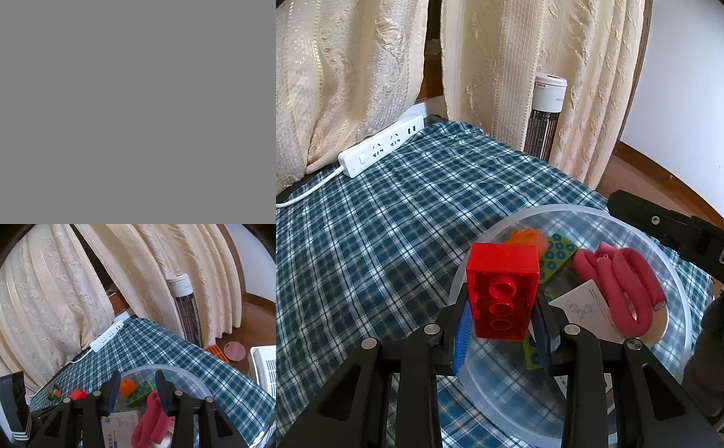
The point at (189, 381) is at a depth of 0.165 metres.
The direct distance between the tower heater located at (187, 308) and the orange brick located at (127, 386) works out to 0.498 metres.
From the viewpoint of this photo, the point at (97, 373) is 0.326 metres away.
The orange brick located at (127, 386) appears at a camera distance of 0.188 metres.
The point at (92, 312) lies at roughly 0.372 metres from the camera.
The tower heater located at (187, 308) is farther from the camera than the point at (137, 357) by 0.211 metres.
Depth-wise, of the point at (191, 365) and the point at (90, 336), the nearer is the point at (191, 365).
